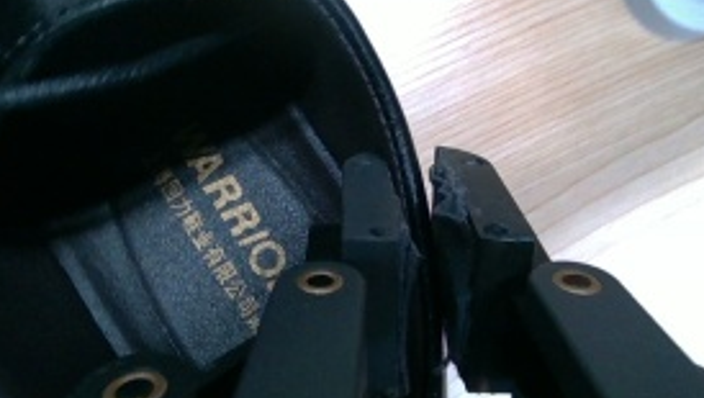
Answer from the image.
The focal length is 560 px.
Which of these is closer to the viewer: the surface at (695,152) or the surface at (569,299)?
surface at (569,299)
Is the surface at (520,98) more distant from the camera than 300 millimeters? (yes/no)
no
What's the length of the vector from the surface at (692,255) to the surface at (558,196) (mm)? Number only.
52
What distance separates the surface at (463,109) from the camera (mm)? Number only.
183
